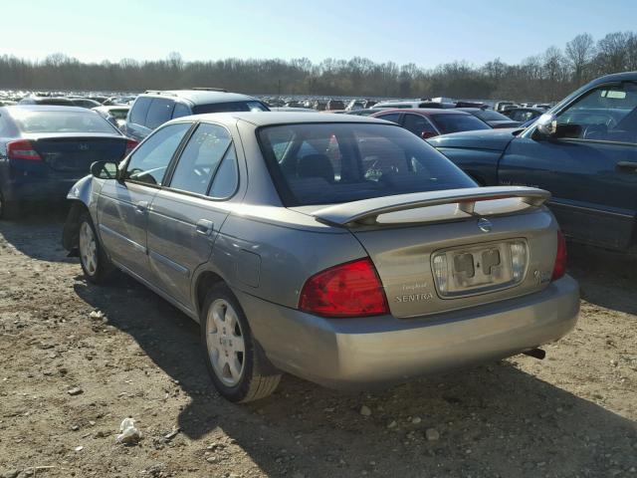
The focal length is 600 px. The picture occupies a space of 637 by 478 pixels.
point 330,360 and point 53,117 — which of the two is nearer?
point 330,360

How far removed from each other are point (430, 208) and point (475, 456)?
116cm

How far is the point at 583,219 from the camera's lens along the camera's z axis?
5285 mm

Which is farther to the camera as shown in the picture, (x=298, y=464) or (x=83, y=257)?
(x=83, y=257)

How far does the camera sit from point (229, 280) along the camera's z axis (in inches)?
120

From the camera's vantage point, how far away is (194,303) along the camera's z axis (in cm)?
354

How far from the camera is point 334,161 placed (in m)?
3.41

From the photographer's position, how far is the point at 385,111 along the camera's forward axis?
41.2ft

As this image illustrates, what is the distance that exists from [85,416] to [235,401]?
2.57 ft

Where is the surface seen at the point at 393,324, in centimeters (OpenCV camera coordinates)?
(32, 37, 261)

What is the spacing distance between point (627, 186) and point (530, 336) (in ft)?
8.80

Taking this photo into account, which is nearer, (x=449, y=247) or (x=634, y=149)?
(x=449, y=247)

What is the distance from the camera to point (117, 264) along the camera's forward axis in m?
4.82

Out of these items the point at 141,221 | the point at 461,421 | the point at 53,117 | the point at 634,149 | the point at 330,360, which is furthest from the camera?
the point at 53,117

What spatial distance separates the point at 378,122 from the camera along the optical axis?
4055mm

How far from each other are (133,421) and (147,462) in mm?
386

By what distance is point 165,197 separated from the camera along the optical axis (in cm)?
390

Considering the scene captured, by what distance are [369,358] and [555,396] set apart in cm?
142

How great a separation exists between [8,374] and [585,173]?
4.73 metres

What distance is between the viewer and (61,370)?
371 cm

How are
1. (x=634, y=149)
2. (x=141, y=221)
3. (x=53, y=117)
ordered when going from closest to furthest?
(x=141, y=221), (x=634, y=149), (x=53, y=117)

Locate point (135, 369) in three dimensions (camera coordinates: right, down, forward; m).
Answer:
(-1.13, 0.81, 3.74)

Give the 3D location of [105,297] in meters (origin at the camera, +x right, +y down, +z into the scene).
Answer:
(-1.80, 0.49, 5.10)
